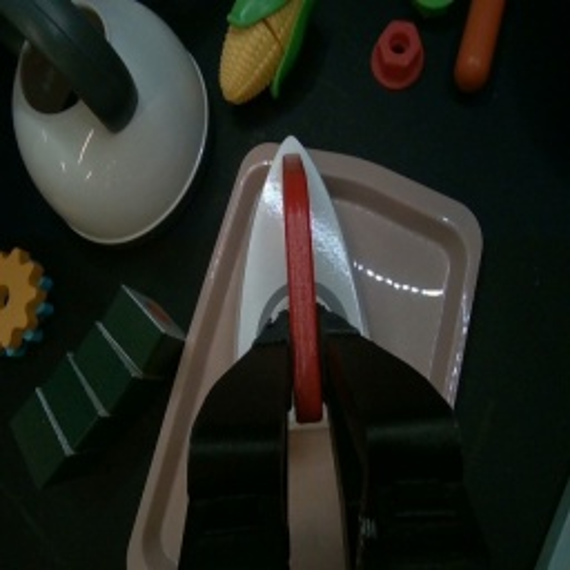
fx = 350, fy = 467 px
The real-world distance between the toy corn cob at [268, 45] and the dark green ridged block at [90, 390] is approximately 18.1 centimetres.
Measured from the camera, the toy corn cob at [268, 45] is 21.1 centimetres away.
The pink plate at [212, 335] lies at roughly 21.4 centimetres from the camera.
